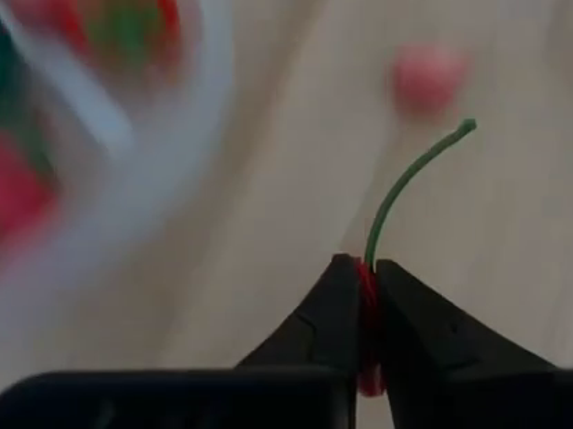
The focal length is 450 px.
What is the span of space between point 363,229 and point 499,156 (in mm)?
63

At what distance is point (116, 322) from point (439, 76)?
153 mm

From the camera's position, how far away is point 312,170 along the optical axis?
173 millimetres

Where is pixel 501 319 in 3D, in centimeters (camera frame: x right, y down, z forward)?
(8.1, 3.9, 16.2)

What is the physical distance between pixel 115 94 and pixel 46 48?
3.4 cm

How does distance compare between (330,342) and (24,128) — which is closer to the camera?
(330,342)

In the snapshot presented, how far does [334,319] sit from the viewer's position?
74 mm

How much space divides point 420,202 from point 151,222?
0.103 meters

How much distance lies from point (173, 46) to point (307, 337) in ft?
0.493

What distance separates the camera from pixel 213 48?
0.596ft

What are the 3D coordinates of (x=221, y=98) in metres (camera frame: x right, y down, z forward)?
(-0.025, -0.046, 0.178)

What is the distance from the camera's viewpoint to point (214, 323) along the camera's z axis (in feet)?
0.543

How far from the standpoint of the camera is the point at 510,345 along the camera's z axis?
0.207 ft

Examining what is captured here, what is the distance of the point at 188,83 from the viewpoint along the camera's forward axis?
0.590 feet

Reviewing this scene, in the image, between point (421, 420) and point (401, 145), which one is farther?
point (401, 145)

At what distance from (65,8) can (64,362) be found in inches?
4.84

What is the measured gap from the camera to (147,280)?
16.9 centimetres

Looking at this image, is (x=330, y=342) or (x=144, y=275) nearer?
(x=330, y=342)

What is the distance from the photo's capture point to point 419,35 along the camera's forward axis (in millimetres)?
180

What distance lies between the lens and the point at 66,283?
16.9cm

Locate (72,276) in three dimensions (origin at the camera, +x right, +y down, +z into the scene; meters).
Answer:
(-0.078, 0.023, 0.170)
